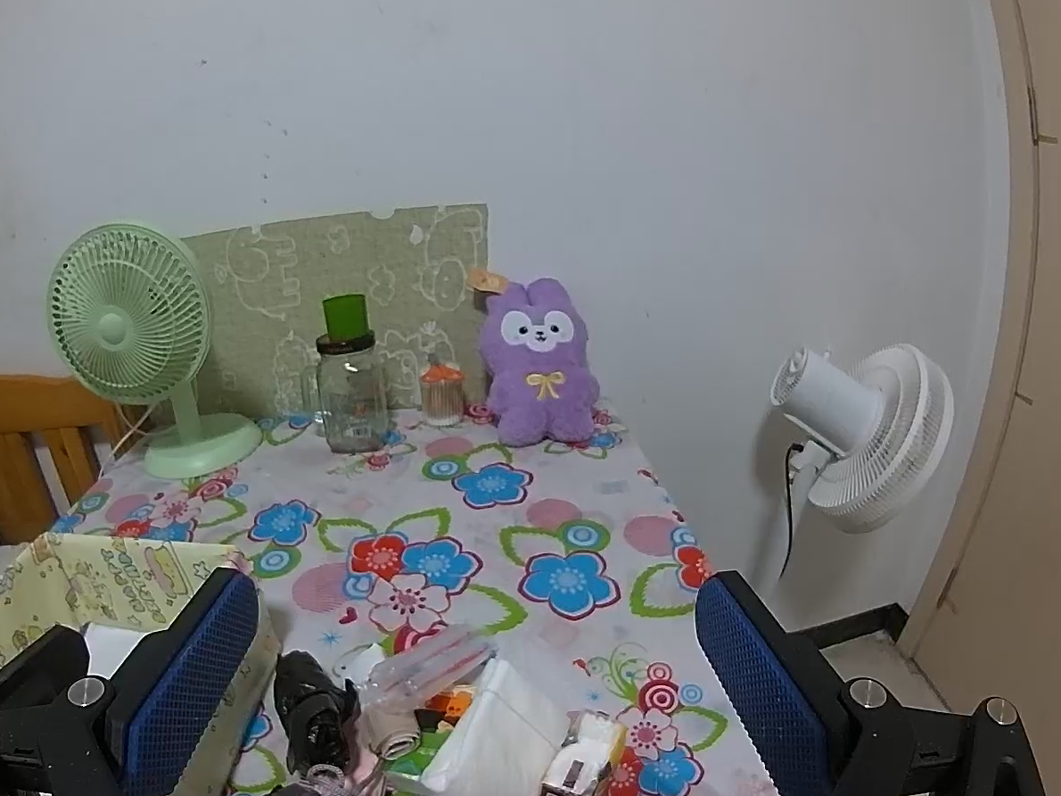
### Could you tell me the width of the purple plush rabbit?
12.0 cm

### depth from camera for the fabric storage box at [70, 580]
34.2 cm

